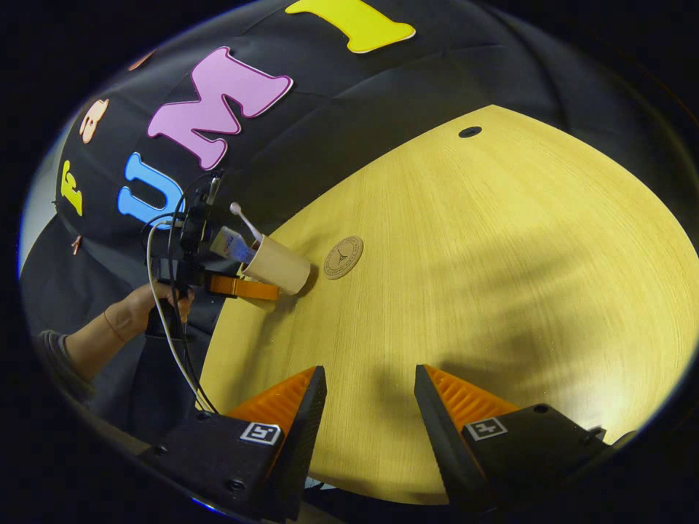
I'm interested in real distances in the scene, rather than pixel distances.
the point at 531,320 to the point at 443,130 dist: 50.2cm
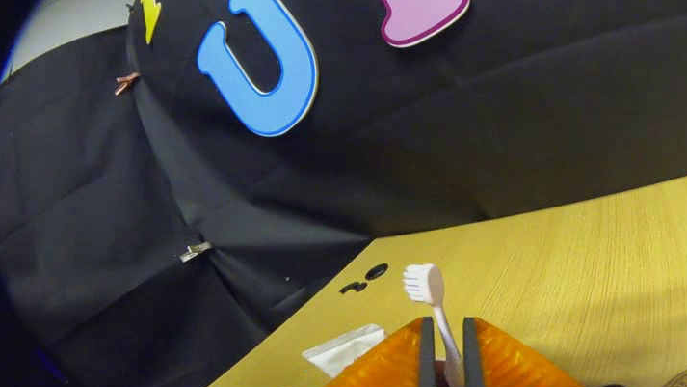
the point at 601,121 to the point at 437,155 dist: 23.0cm
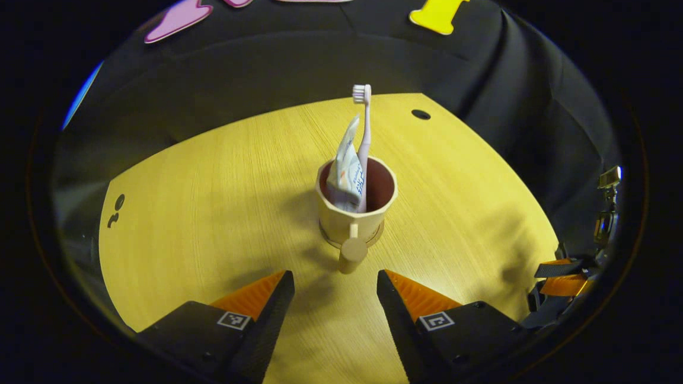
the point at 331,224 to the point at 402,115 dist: 39.1cm
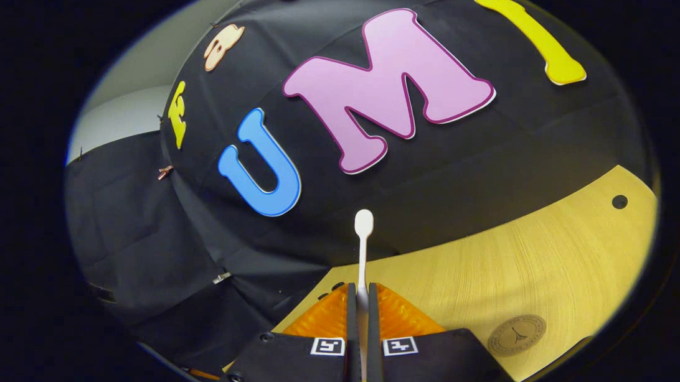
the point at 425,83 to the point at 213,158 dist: 69.4cm
